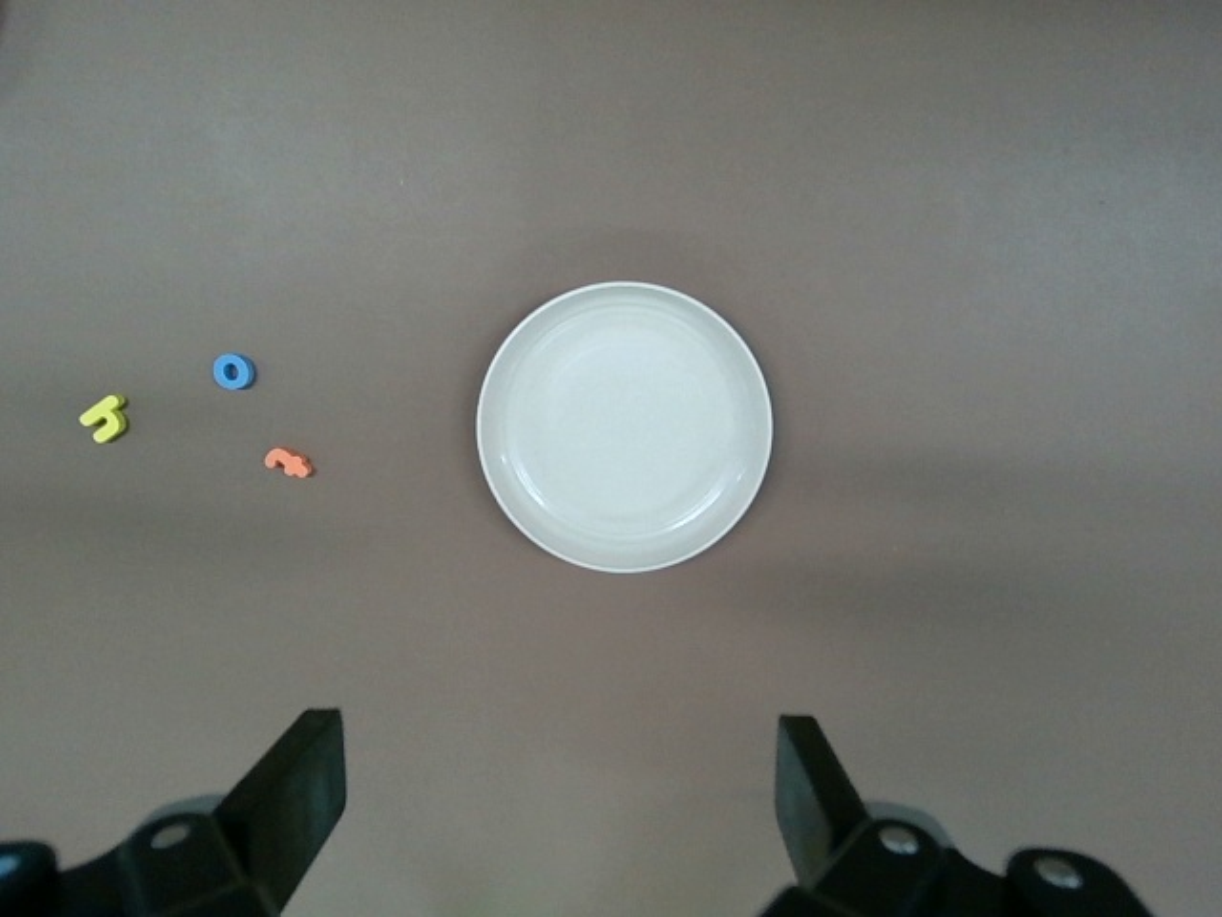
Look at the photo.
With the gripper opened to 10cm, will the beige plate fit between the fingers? nope
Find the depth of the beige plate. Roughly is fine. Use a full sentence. The range from the camera to the beige plate is 52cm.
